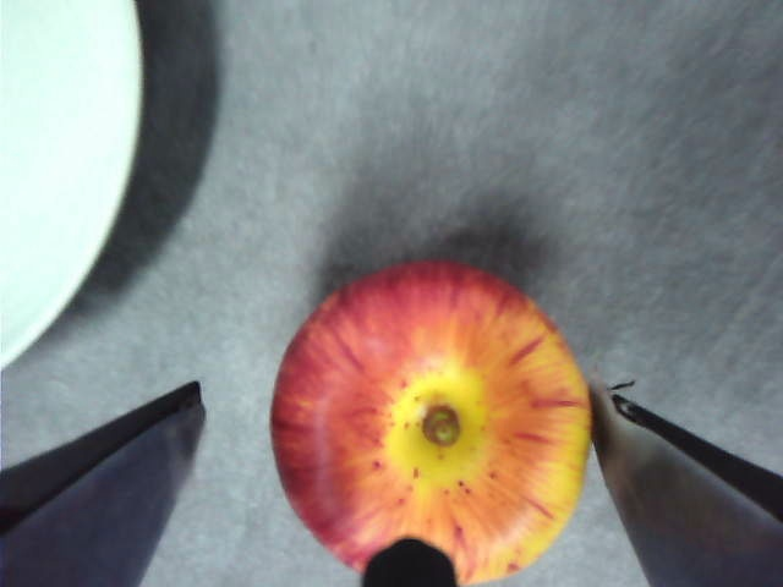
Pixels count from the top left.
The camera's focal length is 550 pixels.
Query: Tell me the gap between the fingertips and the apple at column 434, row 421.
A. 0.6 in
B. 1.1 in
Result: B
